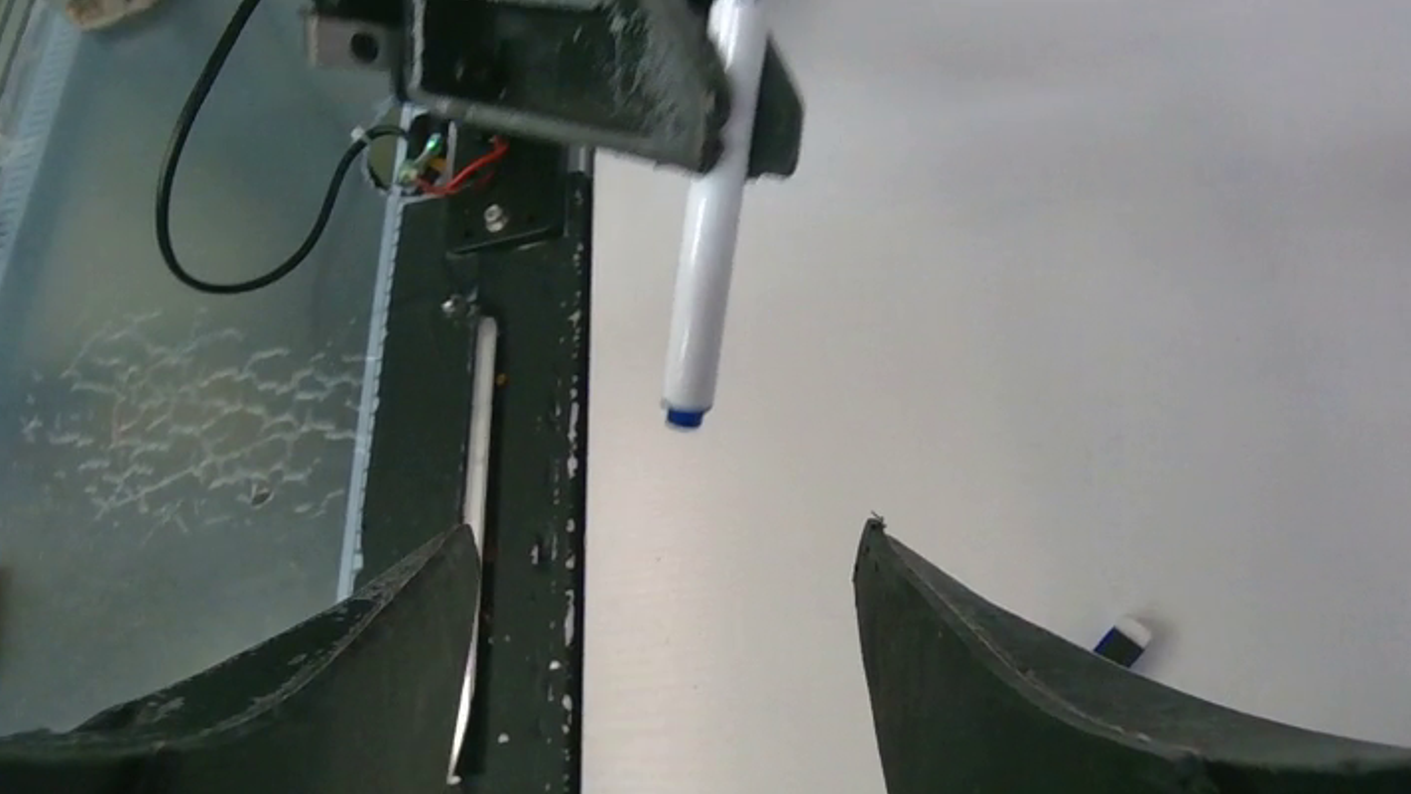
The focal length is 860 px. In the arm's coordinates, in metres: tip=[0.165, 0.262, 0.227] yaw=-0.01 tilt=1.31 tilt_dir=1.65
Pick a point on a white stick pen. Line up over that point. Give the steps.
White stick pen: at (735, 14)
Going straight down, the gripper lands at: (835, 696)
Offset right in the image ≈ 0.025 m, ignoring height (the point only appears left of the landing spot because of the viewpoint)
Offset up in the image ≈ 0.070 m
Image right, in the arm's axes = (cos(yaw), sin(yaw)) = (cos(-0.01), sin(-0.01)) = (1.000, -0.010)
Image up, in the arm's axes = (-sin(yaw), cos(yaw)) = (0.010, 1.000)
Move = offset right · image right + offset up · image up = 0.025 · (1.000, -0.010) + 0.070 · (0.010, 1.000) = (0.026, 0.070) m
Target = tip + move = (0.165, 0.262) + (0.026, 0.070) = (0.191, 0.332) m
Length of the move = √(0.026² + 0.070²) = 0.075 m
Lined up before the move (within 0.02 m)? 0.075 ≥ 0.02, so no
